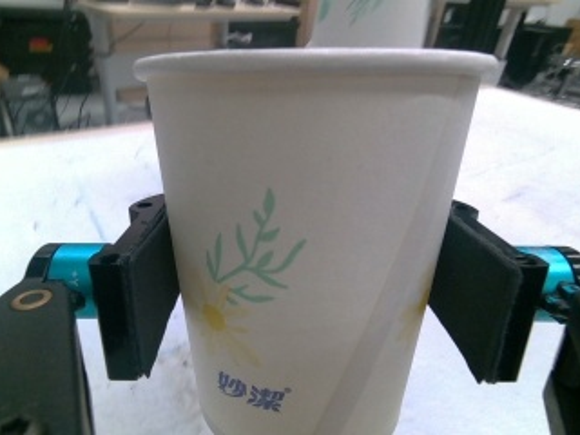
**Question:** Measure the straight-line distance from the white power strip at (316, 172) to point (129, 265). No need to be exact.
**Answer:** No white power strip in view, so I can't say.

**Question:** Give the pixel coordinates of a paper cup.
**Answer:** (305, 236)

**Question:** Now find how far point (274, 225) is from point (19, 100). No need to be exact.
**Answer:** ~161 centimeters.

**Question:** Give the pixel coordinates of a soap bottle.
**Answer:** I can't spot any soap bottle.

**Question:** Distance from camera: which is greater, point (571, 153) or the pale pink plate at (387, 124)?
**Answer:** The camera can't see the pale pink plate from here.

